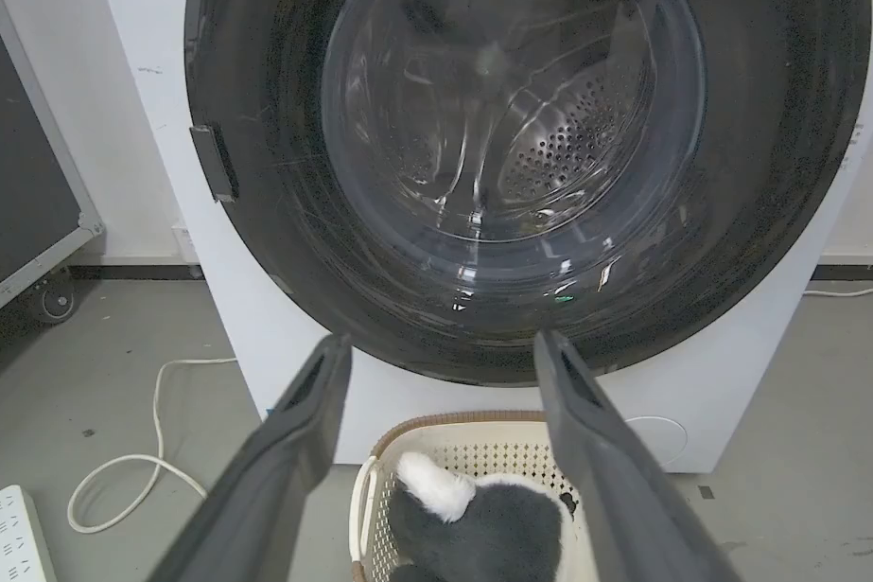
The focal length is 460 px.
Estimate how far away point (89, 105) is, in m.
0.900
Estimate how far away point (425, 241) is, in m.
0.464
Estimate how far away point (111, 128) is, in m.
0.926
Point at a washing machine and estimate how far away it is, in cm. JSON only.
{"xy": [481, 167], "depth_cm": 43.1}
